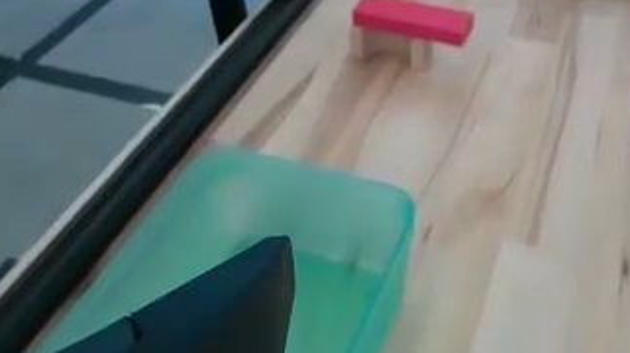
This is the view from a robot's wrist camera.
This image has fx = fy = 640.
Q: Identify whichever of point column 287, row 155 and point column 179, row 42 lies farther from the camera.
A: point column 179, row 42
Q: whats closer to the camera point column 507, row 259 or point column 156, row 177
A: point column 507, row 259
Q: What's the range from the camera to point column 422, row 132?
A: 17.9 in
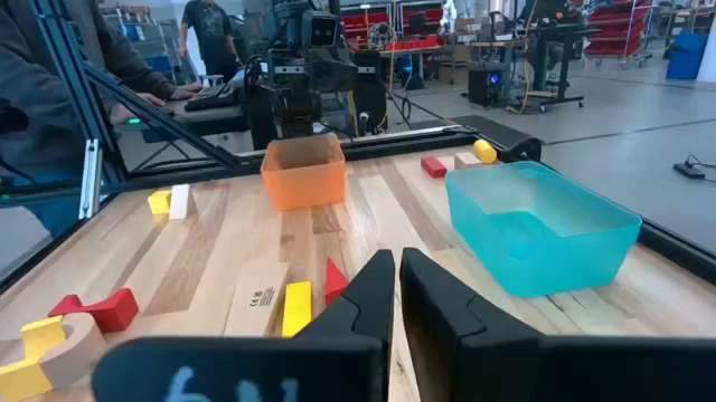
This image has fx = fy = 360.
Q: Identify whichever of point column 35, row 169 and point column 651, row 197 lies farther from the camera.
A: point column 651, row 197
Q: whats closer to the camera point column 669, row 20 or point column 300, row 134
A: point column 300, row 134
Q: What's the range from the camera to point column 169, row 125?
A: 26.4 in
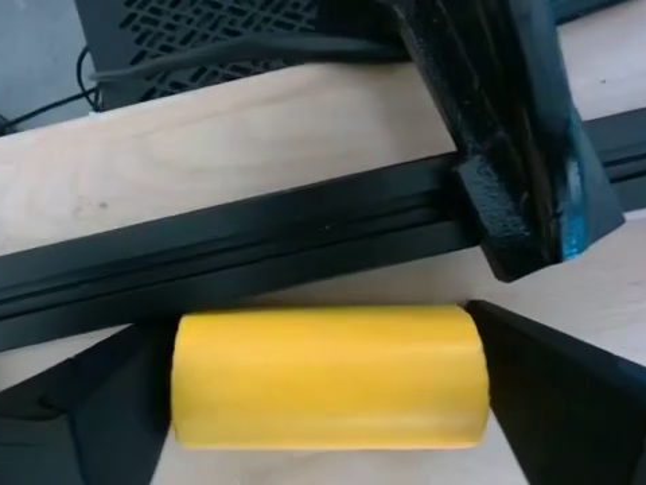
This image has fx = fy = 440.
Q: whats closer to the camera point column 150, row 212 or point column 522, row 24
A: point column 522, row 24
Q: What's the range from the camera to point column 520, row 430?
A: 3.5 in
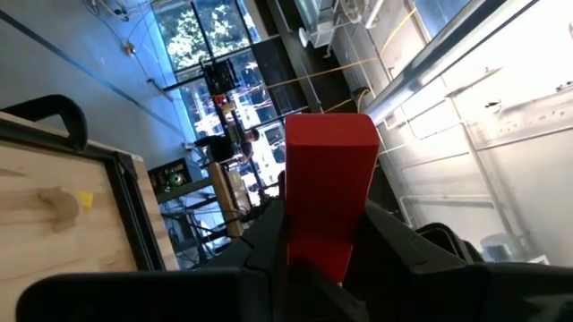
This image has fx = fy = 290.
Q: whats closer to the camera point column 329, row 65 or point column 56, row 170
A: point column 56, row 170
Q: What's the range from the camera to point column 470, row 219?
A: 143.4 in
